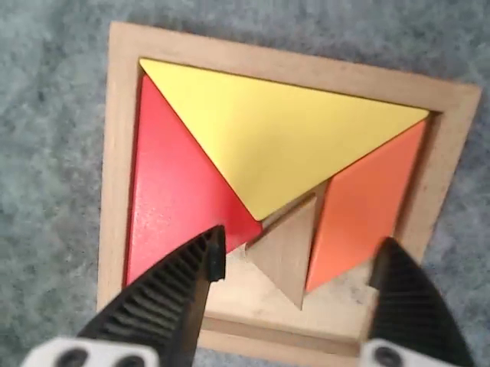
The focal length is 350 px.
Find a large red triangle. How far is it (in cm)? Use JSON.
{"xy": [177, 192], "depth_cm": 12.9}
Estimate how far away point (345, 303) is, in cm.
14.4
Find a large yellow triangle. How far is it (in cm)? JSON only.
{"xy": [276, 146], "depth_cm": 12.1}
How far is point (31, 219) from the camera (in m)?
0.15
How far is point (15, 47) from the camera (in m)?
0.13
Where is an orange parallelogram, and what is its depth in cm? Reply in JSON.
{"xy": [360, 215], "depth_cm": 12.5}
